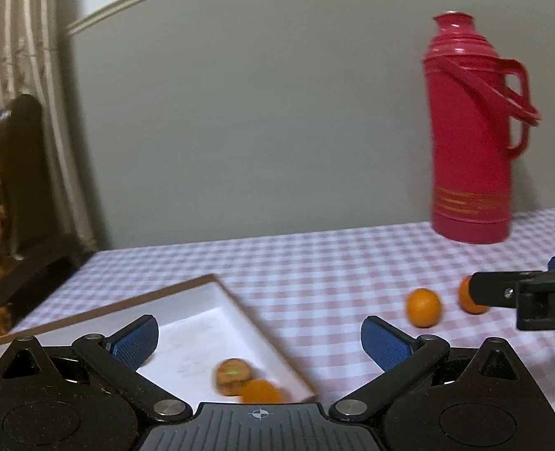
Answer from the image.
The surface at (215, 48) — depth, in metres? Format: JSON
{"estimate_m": 0.508}
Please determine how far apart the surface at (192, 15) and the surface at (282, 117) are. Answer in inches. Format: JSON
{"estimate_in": 11.1}
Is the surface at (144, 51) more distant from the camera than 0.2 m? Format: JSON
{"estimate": true}
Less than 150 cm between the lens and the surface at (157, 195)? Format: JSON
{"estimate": true}
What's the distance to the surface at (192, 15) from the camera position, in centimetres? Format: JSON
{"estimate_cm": 48.9}
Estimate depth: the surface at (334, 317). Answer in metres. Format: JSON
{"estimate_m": 0.313}
